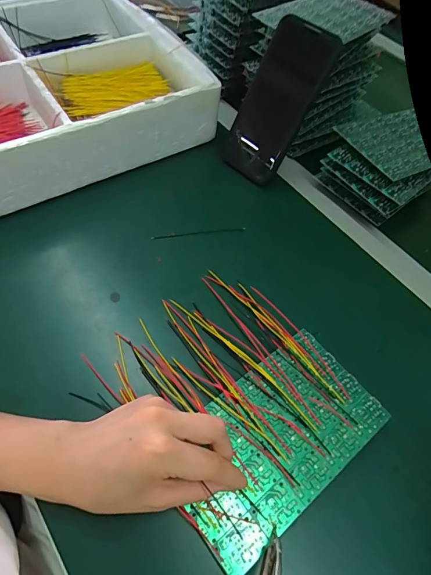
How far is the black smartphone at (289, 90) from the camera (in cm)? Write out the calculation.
Edge pixels: (315, 28), (242, 175)
True span parallel to the image plane ~ 19.1 cm
Span in the image = sqrt((315 - 242)**2 + (175 - 28)**2) = 164 px
Focal length ~ 360 px
Distance = focal length * true span / span in the image = 360 * 19.1 / 164 = 41.9 cm
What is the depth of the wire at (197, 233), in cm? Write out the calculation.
Edge pixels: (150, 238), (245, 228)
True span parallel to the image plane ~ 10.9 cm
Span in the image = sqrt((245 - 150)**2 + (238 - 228)**2) = 96 px
Distance = focal length * true span / span in the image = 360 * 10.9 / 96 = 40.9 cm
